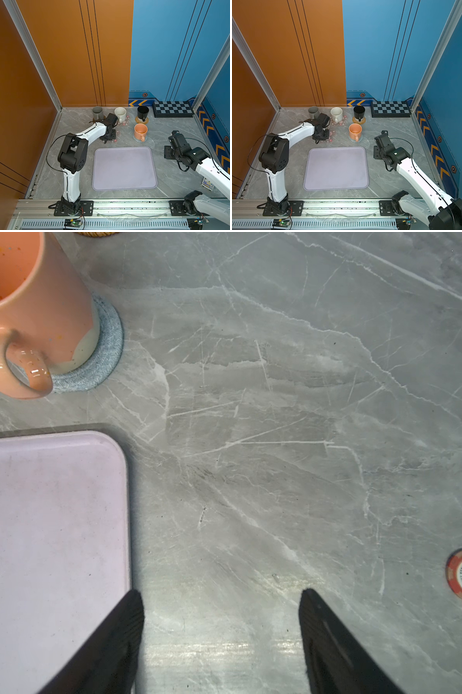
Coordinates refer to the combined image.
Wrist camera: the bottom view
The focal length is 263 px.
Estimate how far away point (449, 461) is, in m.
0.24
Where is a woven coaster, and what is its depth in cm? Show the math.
Position in the image: (106, 348)
Edges: (72, 391), (115, 309)
Span in pixels = √((115 - 72)² + (391 - 309)²) = 93 px
Actual span ≈ 8.8 cm
Distance = focal length × actual span / span in pixels = 263 × 8.8 / 93 = 24.9 cm
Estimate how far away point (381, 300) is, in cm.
26.5
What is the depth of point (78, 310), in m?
0.20
